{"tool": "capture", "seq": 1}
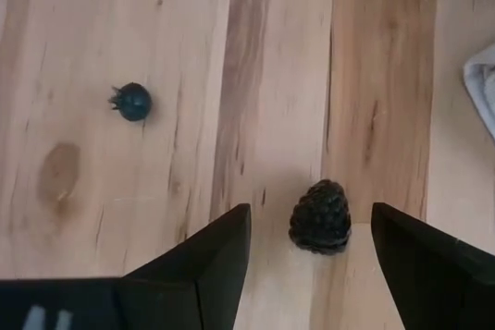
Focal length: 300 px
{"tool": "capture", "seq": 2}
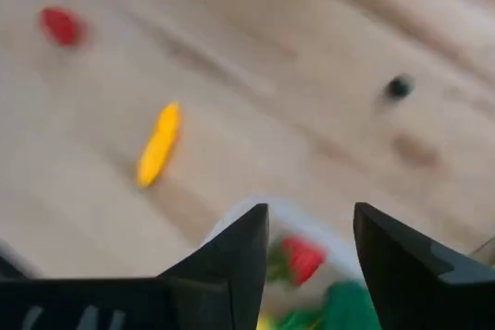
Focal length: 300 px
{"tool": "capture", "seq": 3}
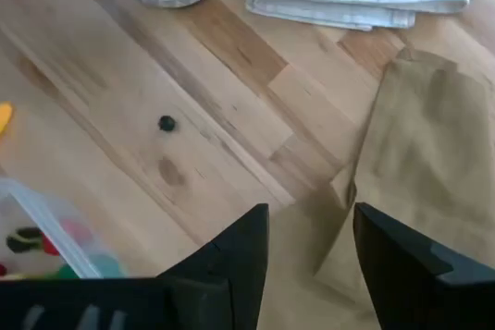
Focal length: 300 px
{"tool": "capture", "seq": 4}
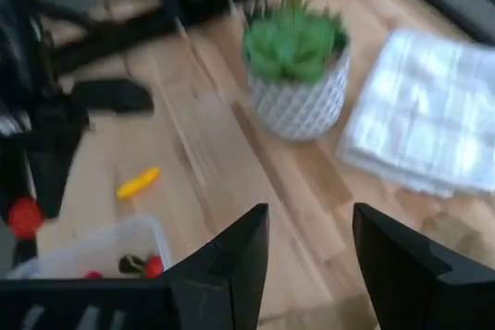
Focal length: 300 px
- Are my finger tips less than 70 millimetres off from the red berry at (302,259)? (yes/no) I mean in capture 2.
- No
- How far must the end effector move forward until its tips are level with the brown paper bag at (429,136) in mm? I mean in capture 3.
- 162 millimetres
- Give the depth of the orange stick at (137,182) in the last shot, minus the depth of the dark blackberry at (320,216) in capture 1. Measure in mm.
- 314 millimetres
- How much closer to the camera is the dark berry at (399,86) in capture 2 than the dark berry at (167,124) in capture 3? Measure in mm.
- 76 millimetres
